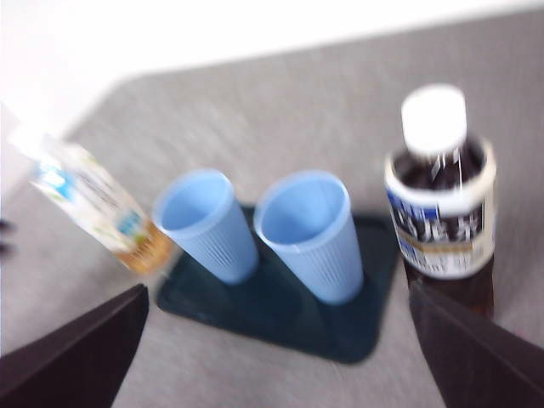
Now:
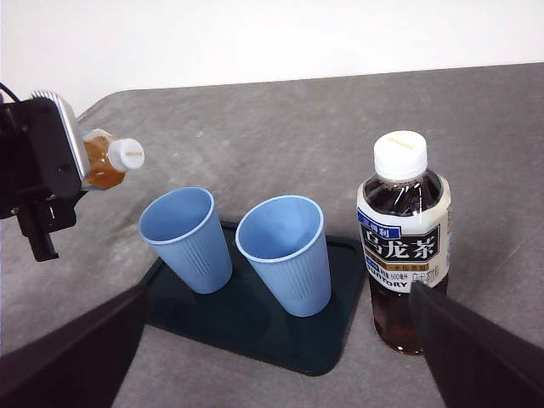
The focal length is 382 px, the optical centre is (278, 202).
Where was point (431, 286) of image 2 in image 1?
[474, 267]
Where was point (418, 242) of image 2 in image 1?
[459, 221]
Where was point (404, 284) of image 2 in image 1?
[444, 267]
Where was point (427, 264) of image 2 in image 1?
[470, 245]
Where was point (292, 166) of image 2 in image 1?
[313, 138]
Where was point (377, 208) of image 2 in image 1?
[410, 185]
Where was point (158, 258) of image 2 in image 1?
[181, 249]
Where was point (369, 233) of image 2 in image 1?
[401, 214]
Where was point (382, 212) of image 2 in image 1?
[416, 189]
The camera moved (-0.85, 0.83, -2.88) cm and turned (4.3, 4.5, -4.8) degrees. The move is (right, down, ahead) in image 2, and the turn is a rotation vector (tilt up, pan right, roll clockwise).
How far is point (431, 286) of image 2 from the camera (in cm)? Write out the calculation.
Same point in image 1: (474, 267)
Lens distortion: small
Corrected for the turn = (474, 267) rotated by (-4.3, -4.5, 4.8) degrees = (433, 309)
Disparity in y = 309 - 286 = 23 px
Pixels from centre = 309 - 202 = 107 px
Depth = (focal length × move down - pixels from centre × move ahead) / disparity = (382 × 0.83 - 107 × (-2.88)) / 23 = (317.06 - (-308.16)) / 23 = 625.22 / 23 = 27.2 cm
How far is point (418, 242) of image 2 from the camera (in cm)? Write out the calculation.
Same point in image 1: (459, 221)
Lens distortion: small
Corrected for the turn = (459, 221) rotated by (-4.3, -4.5, 4.8) degrees = (421, 262)
Disparity in y = 262 - 242 = 20 px
Pixels from centre = 262 - 202 = 60 px
Depth = (focal length × move down - pixels from centre × move ahead) / disparity = (382 × 0.83 - 60 × (-2.88)) / 20 = (317.06 - (-172.8)) / 20 = 489.86 / 20 = 24.5 cm
